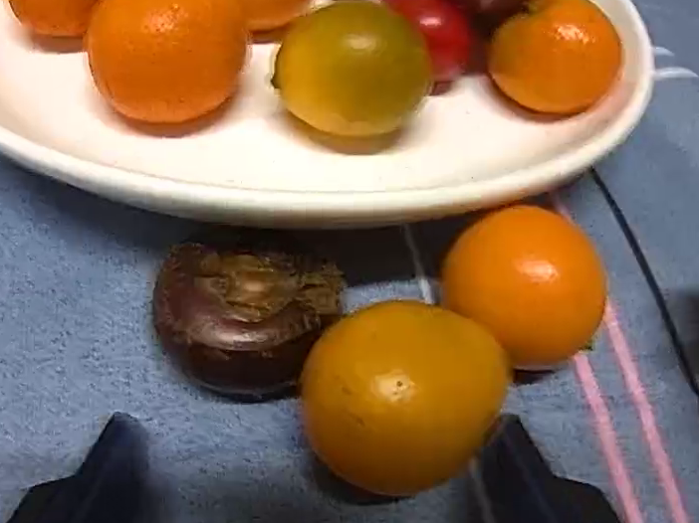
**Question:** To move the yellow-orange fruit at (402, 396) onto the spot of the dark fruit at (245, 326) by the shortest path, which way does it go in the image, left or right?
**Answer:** Left

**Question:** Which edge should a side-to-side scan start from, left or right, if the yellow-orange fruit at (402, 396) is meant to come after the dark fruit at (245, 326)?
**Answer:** Left

